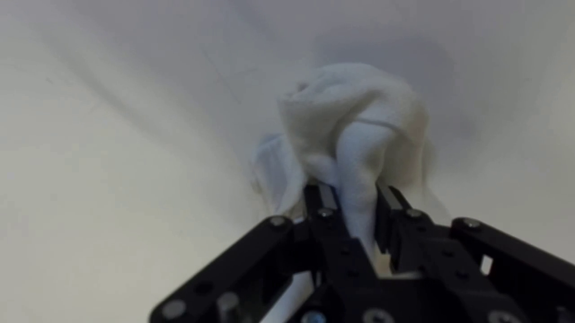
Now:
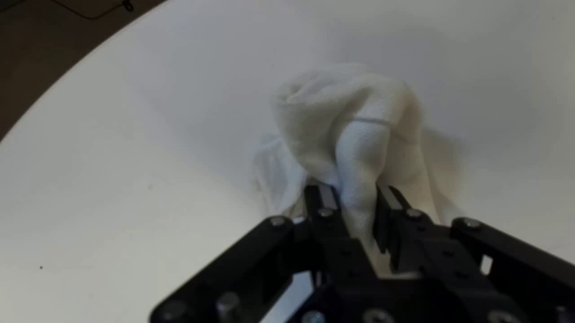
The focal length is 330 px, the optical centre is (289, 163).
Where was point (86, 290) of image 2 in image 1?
[37, 73]
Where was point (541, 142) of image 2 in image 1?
out of view
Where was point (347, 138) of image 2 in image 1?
moved
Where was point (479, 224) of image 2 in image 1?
on the gripper
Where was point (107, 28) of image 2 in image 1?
out of view
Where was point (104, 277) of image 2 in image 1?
[65, 59]
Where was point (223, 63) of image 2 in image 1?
out of view
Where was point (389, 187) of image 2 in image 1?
on the gripper
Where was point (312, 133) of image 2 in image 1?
moved
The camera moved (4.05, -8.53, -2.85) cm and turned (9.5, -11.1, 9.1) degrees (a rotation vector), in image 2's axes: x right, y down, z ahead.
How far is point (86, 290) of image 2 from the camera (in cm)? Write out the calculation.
Match in image 1: (37, 73)
Lens distortion: small
Corrected for the turn = (37, 73) rotated by (-9.5, 11.1, -9.1) degrees = (125, 167)
Disparity in y = 167 − 290 = -123 px
Pixels from centre = 167 − 163 = 4 px
Depth = (focal length × move down − pixels from centre × move ahead) ÷ disparity = (330 × (-8.53) − 4 × (-2.85)) ÷ (-123) = (-2814.9 − (-11.4)) ÷ (-123) = -2803.5 ÷ (-123) = 22.8 cm
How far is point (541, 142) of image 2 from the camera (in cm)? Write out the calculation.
Match in image 1: out of view, so can't triangulate
Depth ≈ 17.0 cm
